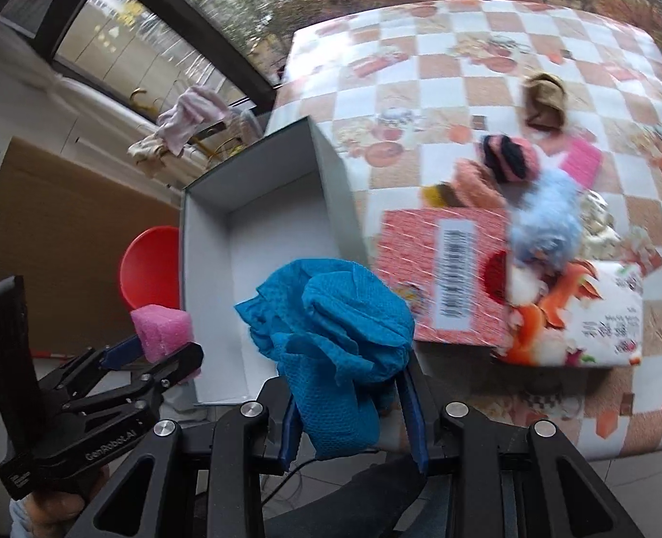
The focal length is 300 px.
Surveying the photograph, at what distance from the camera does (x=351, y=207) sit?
13.30 inches

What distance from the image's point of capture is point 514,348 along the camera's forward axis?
7.67 inches

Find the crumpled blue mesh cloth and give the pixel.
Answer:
(337, 333)

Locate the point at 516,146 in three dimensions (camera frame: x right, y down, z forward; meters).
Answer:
(0.191, -0.130, 0.246)

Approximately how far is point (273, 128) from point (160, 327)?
402mm

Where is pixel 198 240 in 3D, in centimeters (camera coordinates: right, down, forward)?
(-17.8, -3.9, 36.8)

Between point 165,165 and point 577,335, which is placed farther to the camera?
point 165,165

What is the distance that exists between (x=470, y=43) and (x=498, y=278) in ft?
1.431

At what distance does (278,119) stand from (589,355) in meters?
0.530

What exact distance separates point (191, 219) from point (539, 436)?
407 millimetres

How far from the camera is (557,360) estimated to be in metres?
0.176

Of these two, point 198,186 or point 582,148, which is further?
point 198,186

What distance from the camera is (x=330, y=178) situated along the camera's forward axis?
283 mm

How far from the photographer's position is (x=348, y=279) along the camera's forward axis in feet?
0.311

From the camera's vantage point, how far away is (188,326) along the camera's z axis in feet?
0.595

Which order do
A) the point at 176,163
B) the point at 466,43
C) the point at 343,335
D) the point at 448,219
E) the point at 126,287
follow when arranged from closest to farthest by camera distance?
the point at 343,335 → the point at 448,219 → the point at 466,43 → the point at 126,287 → the point at 176,163

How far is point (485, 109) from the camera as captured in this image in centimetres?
30.9

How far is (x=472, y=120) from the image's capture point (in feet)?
1.031
